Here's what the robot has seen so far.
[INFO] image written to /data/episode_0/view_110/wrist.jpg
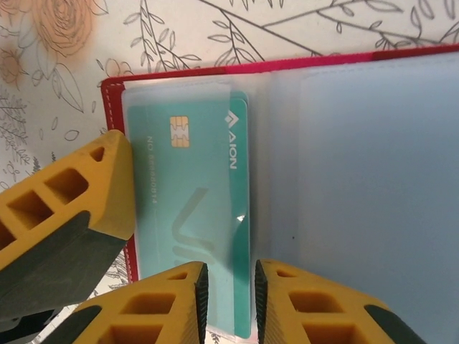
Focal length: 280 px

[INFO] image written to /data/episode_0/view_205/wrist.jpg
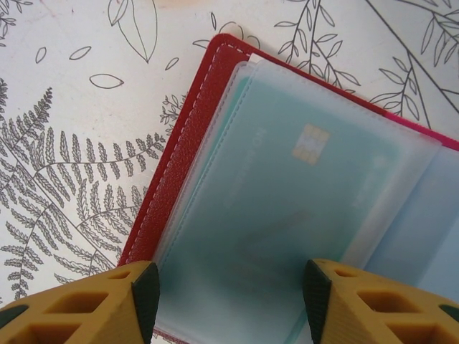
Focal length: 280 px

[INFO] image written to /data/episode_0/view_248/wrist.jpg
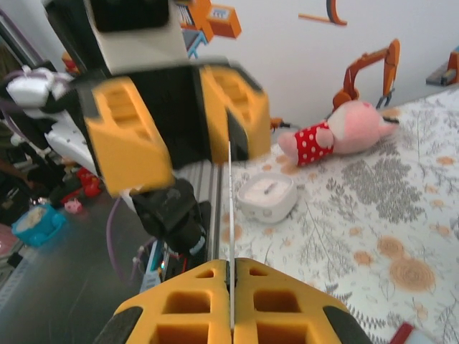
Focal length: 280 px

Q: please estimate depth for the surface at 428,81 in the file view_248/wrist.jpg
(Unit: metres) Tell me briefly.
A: About 0.653 metres from the camera.
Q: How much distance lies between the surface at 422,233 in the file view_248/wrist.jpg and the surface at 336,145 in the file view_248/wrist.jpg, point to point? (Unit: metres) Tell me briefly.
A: Looks like 0.202 metres.
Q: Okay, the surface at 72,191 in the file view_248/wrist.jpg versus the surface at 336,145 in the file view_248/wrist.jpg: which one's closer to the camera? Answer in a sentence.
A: That would be the surface at 336,145 in the file view_248/wrist.jpg.
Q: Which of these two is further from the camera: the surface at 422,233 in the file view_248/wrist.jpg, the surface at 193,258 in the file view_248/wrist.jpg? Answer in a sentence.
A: The surface at 193,258 in the file view_248/wrist.jpg is further away.
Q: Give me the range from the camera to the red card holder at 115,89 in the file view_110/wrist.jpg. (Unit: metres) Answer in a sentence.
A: I'd estimate 0.120 metres.
